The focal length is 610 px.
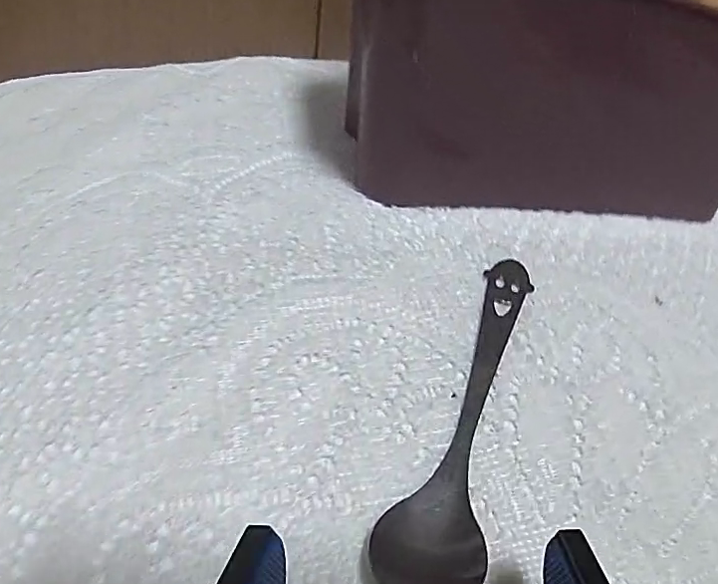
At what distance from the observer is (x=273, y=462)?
0.485ft

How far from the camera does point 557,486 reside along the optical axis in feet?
0.484

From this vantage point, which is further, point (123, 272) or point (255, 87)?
point (255, 87)

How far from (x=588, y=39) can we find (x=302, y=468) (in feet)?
0.562

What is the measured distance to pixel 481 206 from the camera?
24.3 centimetres

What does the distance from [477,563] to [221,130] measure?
222 mm

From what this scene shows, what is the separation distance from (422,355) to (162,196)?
0.123m

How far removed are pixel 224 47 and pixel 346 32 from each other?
73 mm

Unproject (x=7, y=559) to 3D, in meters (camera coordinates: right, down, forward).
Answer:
(-0.086, 0.060, 0.119)

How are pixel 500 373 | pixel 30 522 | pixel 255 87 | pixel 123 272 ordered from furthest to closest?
1. pixel 255 87
2. pixel 123 272
3. pixel 500 373
4. pixel 30 522

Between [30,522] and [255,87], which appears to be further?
[255,87]

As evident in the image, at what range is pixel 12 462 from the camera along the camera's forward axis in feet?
0.457

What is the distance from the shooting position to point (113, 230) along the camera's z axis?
0.214 metres

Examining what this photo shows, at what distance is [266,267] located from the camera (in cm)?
20.4

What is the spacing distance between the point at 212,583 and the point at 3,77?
335mm

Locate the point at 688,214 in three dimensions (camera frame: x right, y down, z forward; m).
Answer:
(0.153, -0.041, 0.257)

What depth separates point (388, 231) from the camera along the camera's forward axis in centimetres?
22.5

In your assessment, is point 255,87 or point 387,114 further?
point 255,87

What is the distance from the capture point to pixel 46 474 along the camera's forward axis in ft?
0.453

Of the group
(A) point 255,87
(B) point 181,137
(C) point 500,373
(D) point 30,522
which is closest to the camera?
(D) point 30,522

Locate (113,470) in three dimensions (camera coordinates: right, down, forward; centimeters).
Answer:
(-6.3, 4.3, 14.1)

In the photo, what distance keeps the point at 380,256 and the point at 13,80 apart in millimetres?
273

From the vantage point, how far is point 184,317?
0.184 metres
